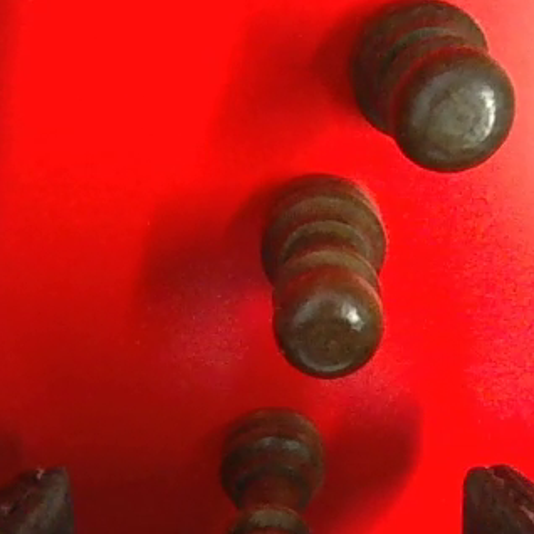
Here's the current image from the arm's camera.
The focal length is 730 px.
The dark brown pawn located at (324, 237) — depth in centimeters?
8.4 cm

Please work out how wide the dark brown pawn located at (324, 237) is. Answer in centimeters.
1.2 cm

